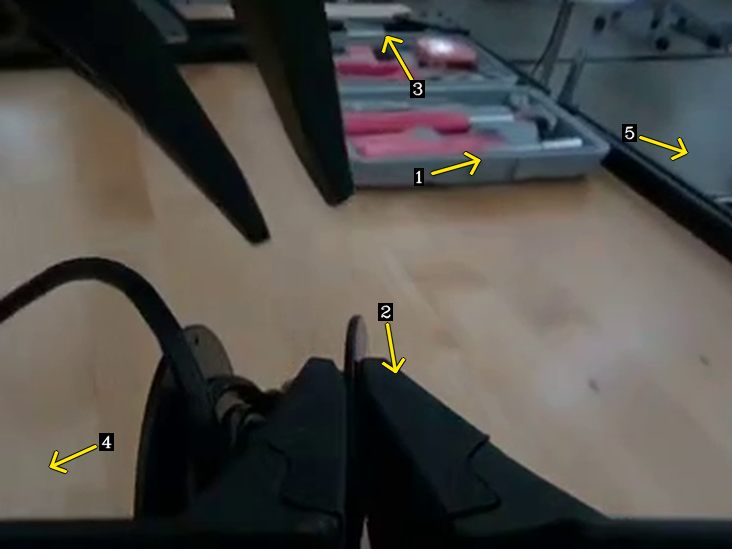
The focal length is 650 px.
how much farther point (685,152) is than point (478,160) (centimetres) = 206
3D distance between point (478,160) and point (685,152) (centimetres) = 235
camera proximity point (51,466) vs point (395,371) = point (395,371)
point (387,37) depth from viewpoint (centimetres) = 64
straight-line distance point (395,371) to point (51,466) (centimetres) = 19
